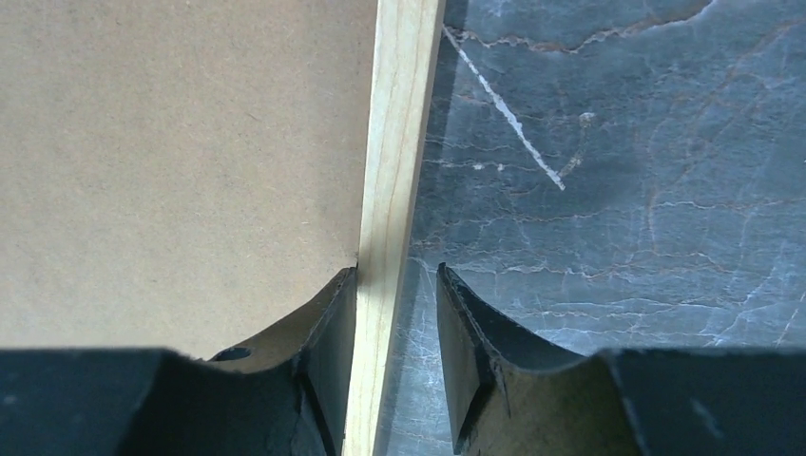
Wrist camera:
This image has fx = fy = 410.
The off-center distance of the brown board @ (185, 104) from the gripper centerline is 2.8 inches to the left.
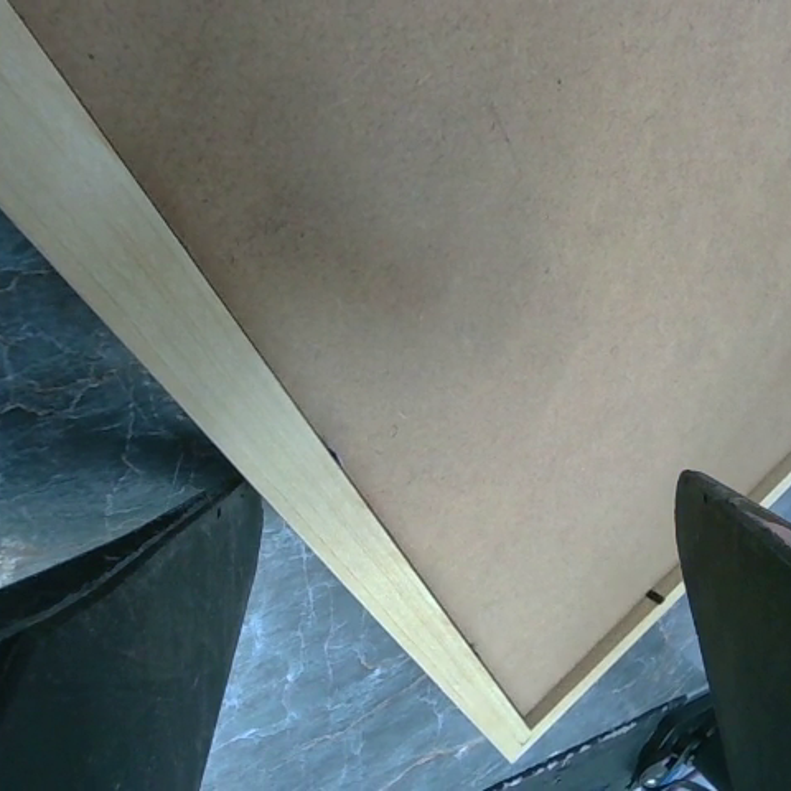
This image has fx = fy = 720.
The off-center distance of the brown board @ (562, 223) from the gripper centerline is 0.9 inches to the right.
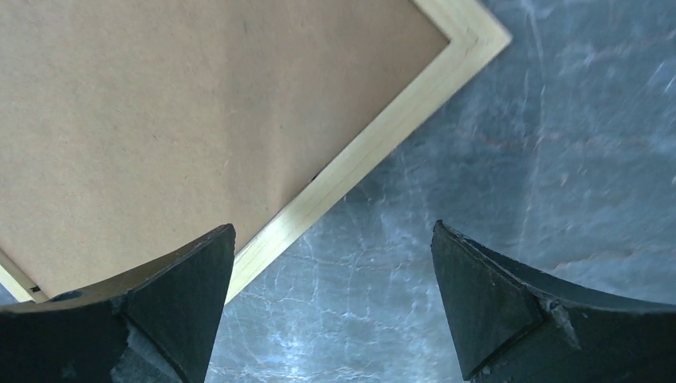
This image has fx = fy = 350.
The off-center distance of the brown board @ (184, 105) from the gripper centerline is 3.0 inches to the left.
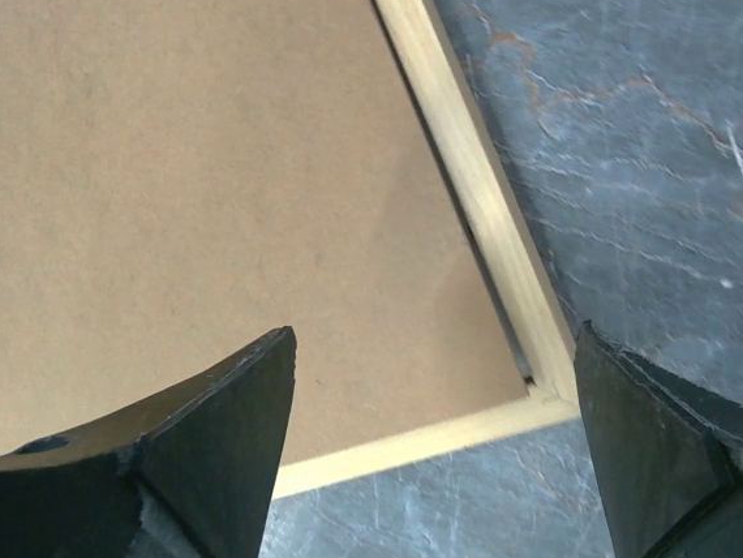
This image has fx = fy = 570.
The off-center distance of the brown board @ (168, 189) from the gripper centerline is 4.7 inches to the left.
